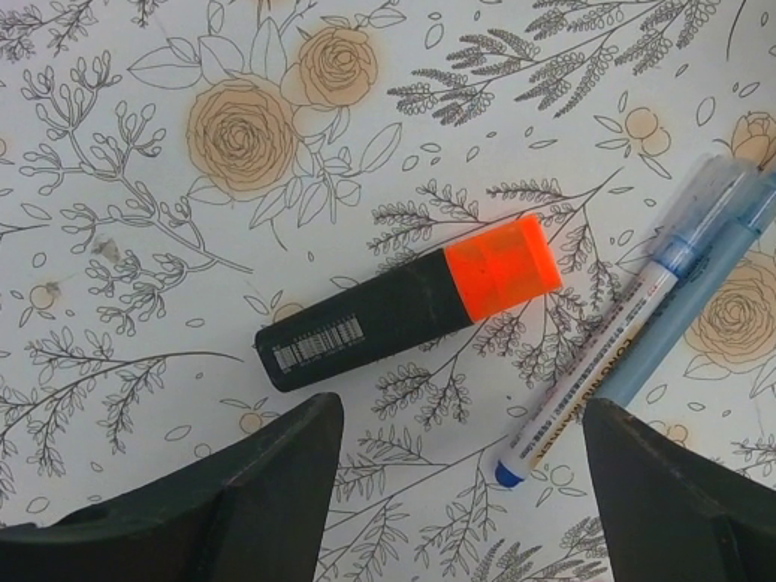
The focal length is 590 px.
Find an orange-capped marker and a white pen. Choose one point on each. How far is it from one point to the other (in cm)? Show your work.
Orange-capped marker: pixel (440, 293), depth ≈ 19.1 cm
White pen: pixel (703, 201), depth ≈ 19.1 cm
Offset in the image plane ≈ 9.1 cm
Depth offset = 19.1 - 19.1 = 0.0 cm
Straight-line distance = √(offset in the image plane² + depth offset²) = √(9.1² + 0.0²) = 9.1 cm
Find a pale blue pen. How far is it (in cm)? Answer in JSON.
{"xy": [758, 204], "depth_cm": 18.7}
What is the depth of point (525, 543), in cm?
21.9
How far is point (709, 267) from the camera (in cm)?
19.1
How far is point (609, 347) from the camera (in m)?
0.195
